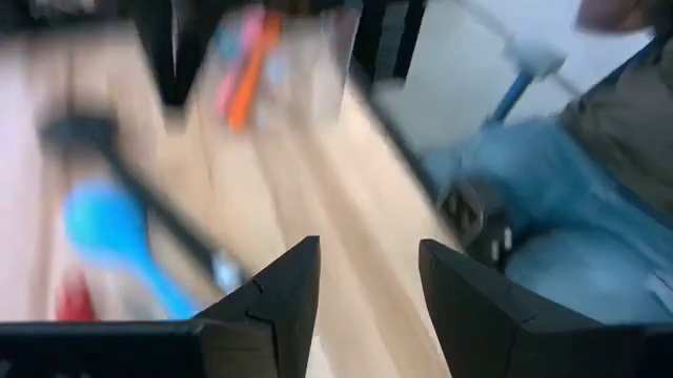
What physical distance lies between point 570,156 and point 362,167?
41.4 centimetres

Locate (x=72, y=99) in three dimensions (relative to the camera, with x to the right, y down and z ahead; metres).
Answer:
(-0.306, -0.106, 0.386)

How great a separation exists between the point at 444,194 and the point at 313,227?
0.386 feet

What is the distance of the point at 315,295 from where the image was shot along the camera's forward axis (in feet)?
0.317

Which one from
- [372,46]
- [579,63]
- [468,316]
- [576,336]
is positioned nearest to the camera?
[576,336]

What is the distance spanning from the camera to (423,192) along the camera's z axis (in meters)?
0.336

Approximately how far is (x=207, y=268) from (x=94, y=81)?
30.6 centimetres

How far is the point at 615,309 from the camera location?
42.3 cm

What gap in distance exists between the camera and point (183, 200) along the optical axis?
0.314 meters

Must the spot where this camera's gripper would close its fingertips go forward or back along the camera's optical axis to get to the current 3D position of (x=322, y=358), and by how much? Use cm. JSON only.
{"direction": "forward", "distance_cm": 13.1}

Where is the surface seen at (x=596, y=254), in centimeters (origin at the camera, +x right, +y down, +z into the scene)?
(36.2, 8.8, 47.4)

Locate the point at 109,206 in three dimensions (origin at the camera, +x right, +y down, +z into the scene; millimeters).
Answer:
(-204, 13, 300)

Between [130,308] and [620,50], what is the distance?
2.821 meters

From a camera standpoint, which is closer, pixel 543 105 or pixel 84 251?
pixel 84 251

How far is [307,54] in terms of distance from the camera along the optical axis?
46.6cm

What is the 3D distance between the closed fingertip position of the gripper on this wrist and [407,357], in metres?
0.173

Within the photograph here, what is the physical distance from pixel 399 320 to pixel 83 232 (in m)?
0.271

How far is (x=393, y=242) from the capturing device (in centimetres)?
30.1

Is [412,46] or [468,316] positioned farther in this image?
[412,46]

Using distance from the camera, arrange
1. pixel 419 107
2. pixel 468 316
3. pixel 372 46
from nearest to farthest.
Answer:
pixel 468 316 < pixel 372 46 < pixel 419 107

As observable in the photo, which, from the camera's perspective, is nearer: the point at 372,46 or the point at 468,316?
the point at 468,316

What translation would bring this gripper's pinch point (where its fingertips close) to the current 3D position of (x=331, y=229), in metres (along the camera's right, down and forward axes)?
(-0.017, 0.014, 0.195)

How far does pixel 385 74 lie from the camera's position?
0.681 meters

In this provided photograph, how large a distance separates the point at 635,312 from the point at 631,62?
0.462m

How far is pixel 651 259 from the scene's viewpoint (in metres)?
0.451

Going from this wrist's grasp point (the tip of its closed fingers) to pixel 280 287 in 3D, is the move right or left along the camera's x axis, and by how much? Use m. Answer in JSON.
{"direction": "left", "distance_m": 0.023}

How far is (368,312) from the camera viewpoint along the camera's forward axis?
263 millimetres
